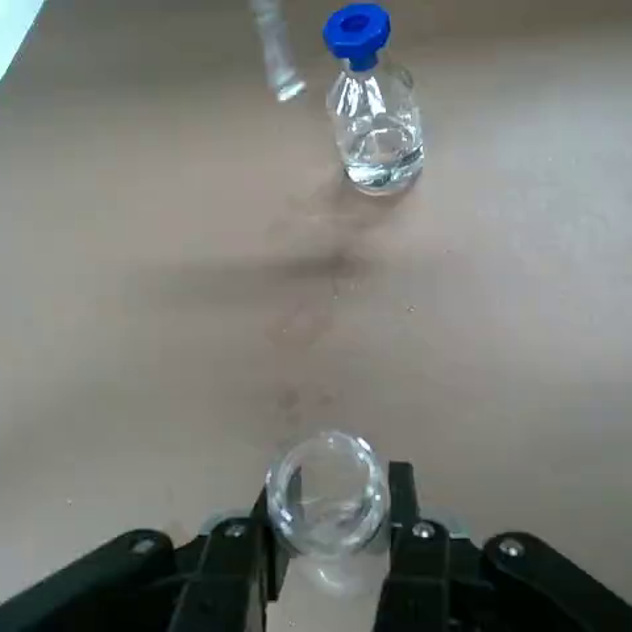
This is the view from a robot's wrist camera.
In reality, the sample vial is 0.03 meters wide.
